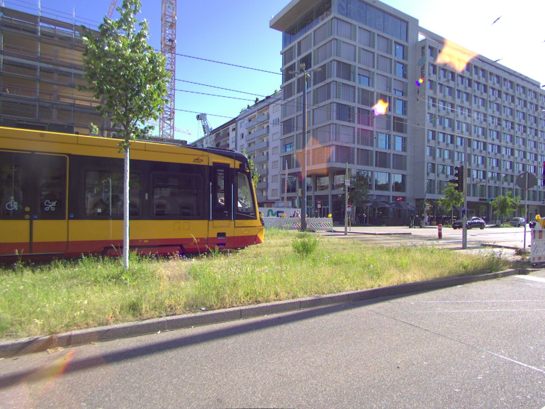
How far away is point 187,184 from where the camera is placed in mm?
9790

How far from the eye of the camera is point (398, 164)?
59.2 m

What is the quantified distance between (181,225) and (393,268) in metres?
5.77

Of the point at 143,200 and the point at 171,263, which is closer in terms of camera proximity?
the point at 171,263

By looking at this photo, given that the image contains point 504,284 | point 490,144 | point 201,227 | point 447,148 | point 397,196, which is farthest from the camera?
point 490,144

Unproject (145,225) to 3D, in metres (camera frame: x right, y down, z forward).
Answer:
(-3.53, 0.56, 9.17)

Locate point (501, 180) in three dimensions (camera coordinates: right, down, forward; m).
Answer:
(49.24, -4.97, 74.22)

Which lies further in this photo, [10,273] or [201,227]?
[201,227]

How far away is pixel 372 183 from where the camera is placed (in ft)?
182

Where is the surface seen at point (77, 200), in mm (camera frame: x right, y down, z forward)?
(-4949, -97, 8336)

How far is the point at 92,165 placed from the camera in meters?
8.54

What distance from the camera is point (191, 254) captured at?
410 inches

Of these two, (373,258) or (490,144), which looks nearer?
(373,258)

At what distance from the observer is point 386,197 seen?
5748 cm

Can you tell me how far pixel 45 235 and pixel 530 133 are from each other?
101 m

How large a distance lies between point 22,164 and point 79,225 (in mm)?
1879

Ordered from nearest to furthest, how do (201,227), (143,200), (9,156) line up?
(9,156), (143,200), (201,227)

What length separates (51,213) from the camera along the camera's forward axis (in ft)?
26.7

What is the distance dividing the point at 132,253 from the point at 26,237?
2.41 m

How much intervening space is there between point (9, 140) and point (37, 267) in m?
2.98

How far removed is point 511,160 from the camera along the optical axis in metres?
76.5

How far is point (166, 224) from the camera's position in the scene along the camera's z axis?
9.46m

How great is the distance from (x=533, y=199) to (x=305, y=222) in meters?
81.1
